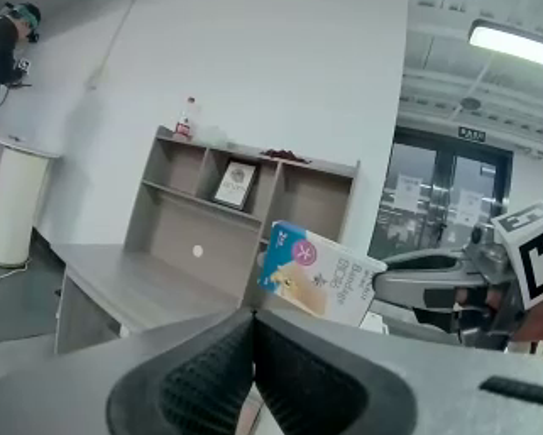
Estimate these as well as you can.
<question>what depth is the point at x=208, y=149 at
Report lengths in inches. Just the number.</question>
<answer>37.4</answer>
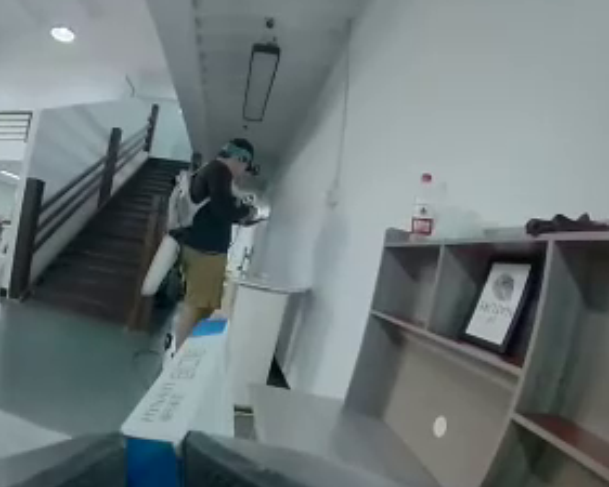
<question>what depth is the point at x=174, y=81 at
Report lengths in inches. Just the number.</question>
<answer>108.4</answer>
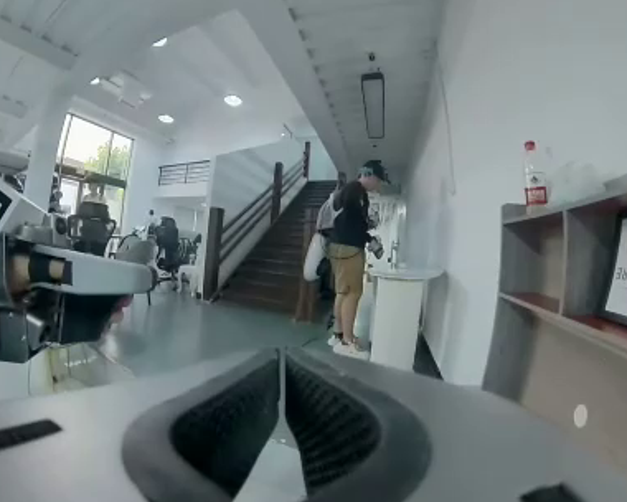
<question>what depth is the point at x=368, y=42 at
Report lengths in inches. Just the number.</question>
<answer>66.7</answer>
